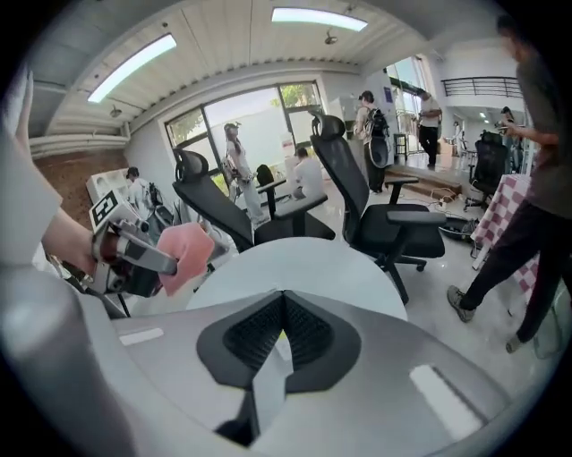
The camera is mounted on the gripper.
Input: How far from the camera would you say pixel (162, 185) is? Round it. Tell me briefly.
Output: Somewhere near 2.6 metres.
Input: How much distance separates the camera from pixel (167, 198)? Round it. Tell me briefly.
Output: Roughly 2.7 metres.
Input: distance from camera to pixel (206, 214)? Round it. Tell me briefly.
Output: That's 0.5 metres.
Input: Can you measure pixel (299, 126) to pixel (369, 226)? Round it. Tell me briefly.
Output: That's roughly 3.2 metres.
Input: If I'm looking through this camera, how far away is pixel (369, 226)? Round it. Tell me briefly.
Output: It's 0.7 metres away.
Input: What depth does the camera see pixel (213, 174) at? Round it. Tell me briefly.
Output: 3.0 metres.
